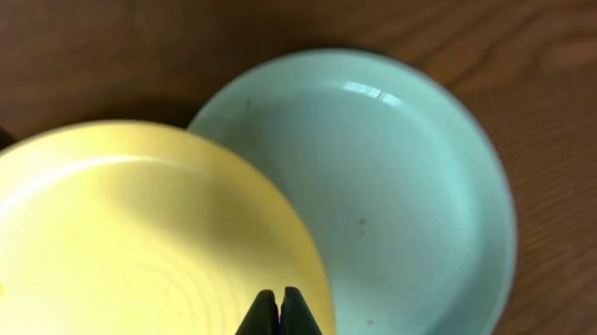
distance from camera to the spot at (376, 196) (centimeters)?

22.3

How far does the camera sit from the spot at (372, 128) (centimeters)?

22.8

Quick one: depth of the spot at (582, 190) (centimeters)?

25.4

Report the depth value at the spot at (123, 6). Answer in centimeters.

21.9

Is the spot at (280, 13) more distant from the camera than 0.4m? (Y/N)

N

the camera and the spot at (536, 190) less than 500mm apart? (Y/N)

Y

